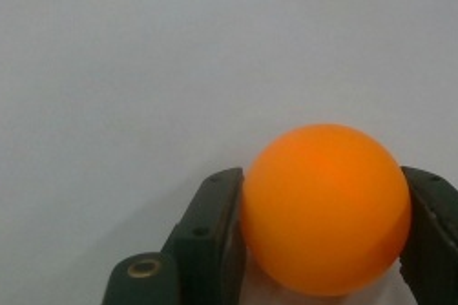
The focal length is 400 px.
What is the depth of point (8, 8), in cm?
14.1
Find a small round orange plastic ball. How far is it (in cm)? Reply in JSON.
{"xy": [327, 203], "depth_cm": 7.3}
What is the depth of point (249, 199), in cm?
8.4
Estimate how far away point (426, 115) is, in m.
0.149
